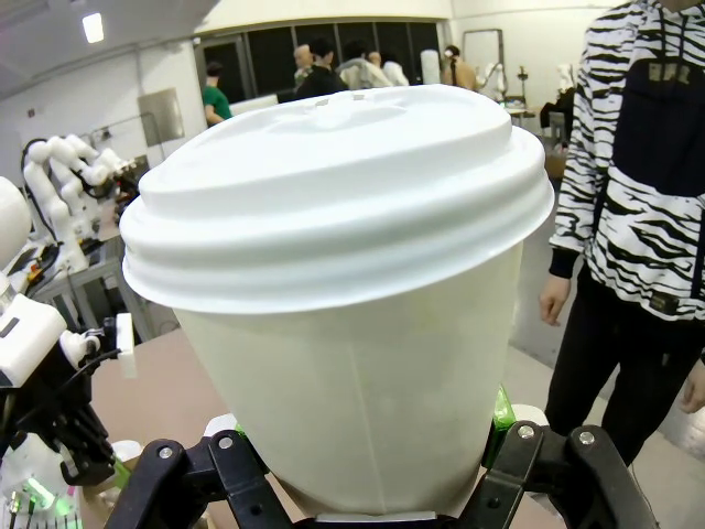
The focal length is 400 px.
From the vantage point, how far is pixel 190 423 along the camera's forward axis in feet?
2.106

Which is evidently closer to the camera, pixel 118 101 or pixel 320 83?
pixel 320 83

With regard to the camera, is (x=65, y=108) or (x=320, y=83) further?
(x=65, y=108)

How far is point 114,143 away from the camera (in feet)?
16.461

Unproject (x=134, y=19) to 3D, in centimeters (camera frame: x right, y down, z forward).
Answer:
(-249.0, -290.0, 343.1)

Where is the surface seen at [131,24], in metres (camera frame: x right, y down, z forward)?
(-2.631, -2.953, 3.587)

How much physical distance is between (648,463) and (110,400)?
5.825ft

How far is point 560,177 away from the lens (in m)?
4.048

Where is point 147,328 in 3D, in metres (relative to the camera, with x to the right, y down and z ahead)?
(-1.213, 0.328, 2.136)

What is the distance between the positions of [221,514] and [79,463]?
0.287 meters

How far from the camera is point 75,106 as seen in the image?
4515mm

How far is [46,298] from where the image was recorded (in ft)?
5.585

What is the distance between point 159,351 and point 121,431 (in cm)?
25.1

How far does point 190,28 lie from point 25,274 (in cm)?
441.3

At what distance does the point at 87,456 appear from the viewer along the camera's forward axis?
0.269m

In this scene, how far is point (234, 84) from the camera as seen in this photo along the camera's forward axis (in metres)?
5.346

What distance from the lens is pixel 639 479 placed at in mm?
1077

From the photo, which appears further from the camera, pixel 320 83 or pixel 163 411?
pixel 320 83

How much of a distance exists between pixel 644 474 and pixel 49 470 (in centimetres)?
186.3

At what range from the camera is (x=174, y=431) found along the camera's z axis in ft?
2.055

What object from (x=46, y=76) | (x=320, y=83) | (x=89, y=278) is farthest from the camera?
(x=46, y=76)

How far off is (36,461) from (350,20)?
663.9 cm

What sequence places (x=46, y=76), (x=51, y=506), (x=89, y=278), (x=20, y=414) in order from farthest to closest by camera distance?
(x=46, y=76), (x=89, y=278), (x=51, y=506), (x=20, y=414)
